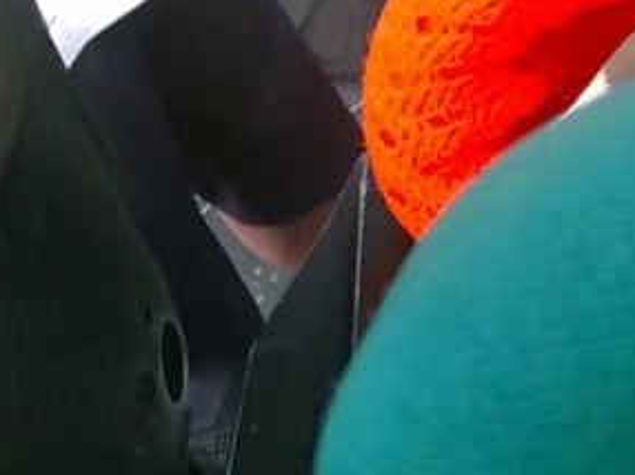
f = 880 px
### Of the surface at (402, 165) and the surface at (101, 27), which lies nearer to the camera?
surface at (402, 165)

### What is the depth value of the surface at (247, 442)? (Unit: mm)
68

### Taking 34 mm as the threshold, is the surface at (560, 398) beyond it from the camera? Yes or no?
Yes.

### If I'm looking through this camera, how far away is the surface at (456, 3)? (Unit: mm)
64

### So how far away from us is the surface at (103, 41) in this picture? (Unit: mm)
595

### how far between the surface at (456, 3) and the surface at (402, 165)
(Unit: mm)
14

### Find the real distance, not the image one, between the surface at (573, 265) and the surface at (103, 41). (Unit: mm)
581

